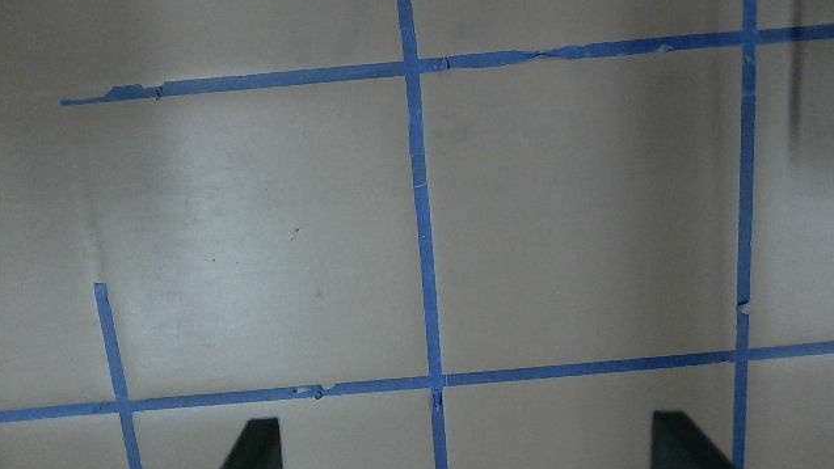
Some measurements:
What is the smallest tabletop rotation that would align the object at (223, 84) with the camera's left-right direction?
5°
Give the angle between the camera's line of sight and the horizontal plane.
76°
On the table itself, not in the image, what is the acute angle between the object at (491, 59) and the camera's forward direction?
86°
